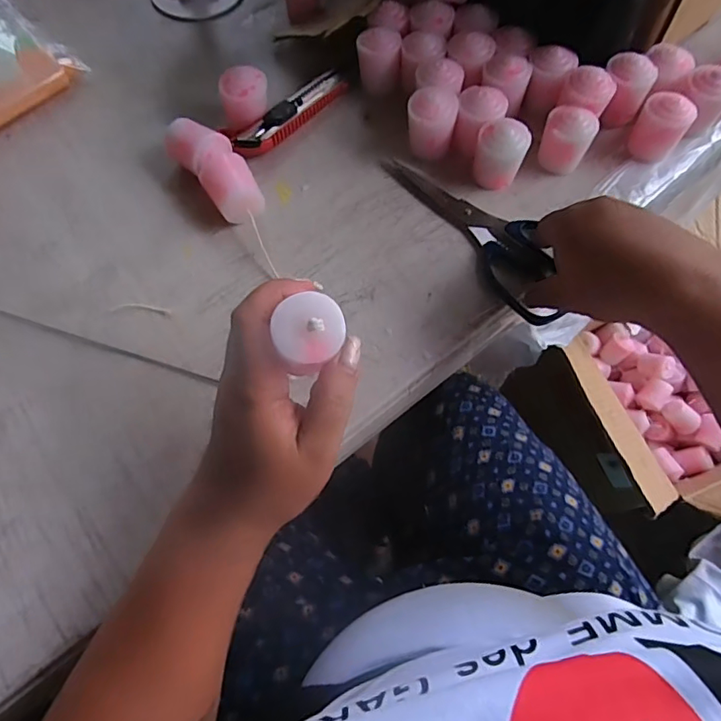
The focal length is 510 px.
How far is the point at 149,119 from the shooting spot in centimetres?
45.6

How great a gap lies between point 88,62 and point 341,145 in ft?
0.854

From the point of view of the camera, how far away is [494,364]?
2.074 feet

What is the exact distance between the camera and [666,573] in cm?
76.3

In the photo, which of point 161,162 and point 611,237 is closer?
point 611,237

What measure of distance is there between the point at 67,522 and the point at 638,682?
1.018 ft

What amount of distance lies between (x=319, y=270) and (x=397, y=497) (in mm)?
243

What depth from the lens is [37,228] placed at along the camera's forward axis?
16.03 inches

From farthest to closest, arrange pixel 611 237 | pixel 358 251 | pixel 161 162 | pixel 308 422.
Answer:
pixel 161 162 > pixel 358 251 > pixel 611 237 > pixel 308 422

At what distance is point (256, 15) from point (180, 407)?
41.4cm

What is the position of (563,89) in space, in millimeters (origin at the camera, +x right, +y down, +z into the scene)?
(161, -215, 409)

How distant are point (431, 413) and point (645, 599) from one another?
0.238m

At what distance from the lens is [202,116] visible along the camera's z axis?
1.517 ft

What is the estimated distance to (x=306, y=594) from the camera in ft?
1.424

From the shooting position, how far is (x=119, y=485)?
1.067 ft

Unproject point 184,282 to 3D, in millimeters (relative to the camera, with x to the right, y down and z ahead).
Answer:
(-132, -58, 387)

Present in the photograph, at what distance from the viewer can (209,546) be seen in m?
0.249

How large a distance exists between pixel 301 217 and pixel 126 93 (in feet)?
0.726

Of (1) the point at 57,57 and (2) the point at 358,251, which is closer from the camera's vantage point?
(2) the point at 358,251

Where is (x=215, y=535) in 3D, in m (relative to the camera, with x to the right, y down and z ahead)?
(-0.071, 0.085, 0.250)

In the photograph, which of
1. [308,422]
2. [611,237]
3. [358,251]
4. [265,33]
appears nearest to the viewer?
[308,422]

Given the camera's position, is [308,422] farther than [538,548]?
No

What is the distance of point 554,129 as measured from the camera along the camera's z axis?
391 millimetres
